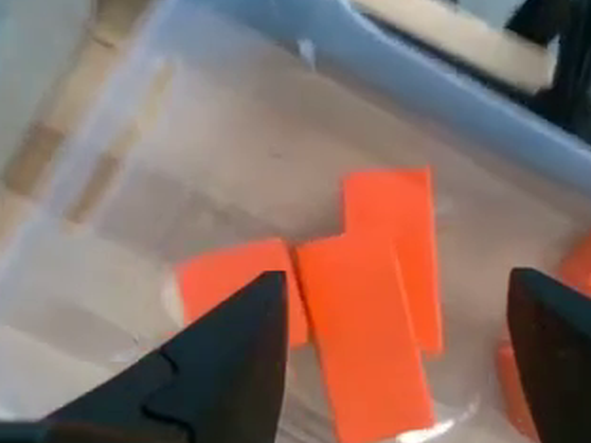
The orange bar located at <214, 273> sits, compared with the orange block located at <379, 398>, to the left in the photo.
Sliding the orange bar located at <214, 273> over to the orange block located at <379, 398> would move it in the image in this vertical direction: down.
